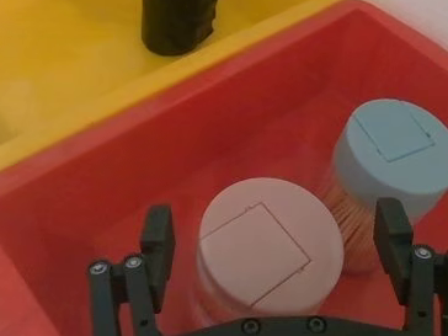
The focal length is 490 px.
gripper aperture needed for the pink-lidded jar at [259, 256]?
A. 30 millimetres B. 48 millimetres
B. 48 millimetres
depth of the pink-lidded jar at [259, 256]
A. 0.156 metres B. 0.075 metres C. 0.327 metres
A. 0.156 metres
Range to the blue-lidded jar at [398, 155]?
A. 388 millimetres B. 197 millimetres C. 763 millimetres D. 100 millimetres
B. 197 millimetres
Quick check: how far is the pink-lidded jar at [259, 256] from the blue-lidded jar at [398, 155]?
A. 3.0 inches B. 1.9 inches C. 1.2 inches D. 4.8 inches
A. 3.0 inches
